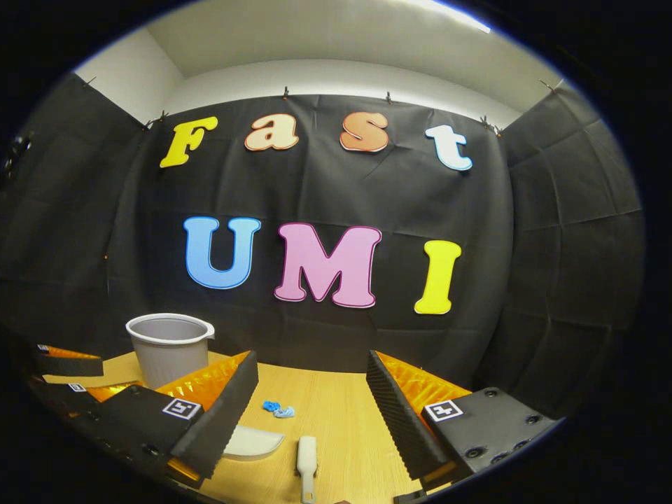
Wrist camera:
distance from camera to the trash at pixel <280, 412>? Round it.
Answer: In camera coordinates, the trash at pixel <280, 412> has a depth of 40 centimeters.
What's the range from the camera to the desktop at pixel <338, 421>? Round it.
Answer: The camera depth at the desktop at pixel <338, 421> is 40 centimeters.
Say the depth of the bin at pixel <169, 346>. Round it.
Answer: The camera's distance to the bin at pixel <169, 346> comes out to 31 centimeters.
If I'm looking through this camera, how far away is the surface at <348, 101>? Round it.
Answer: The camera sees the surface at <348, 101> at a depth of 87 centimeters.
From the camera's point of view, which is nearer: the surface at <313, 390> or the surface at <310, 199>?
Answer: Between the surface at <310, 199> and the surface at <313, 390>, the nearer to the camera turns out to be the surface at <313, 390>.
